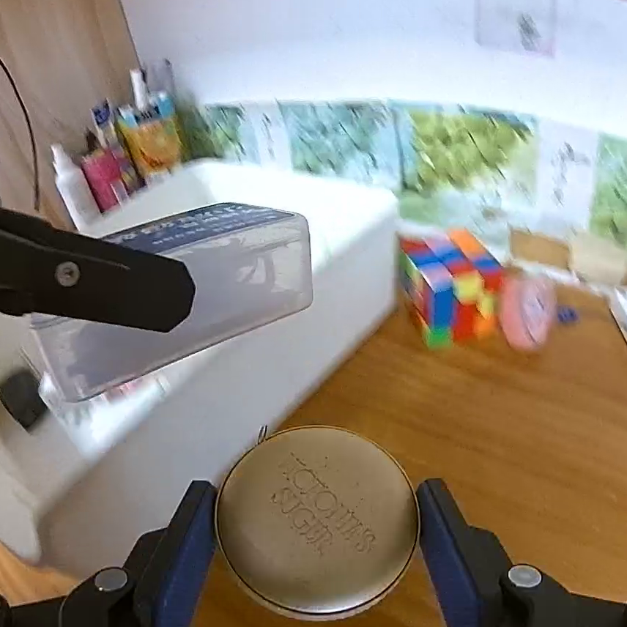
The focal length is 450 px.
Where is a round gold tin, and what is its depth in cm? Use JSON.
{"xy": [316, 519], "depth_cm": 10.8}
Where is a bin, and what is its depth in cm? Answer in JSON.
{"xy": [239, 310], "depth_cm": 12.9}
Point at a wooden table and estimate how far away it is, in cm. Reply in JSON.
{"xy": [606, 479], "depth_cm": 22.0}
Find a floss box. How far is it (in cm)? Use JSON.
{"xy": [203, 299], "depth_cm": 12.1}
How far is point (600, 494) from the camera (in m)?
0.21
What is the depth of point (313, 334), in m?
0.27
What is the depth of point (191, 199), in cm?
41.8
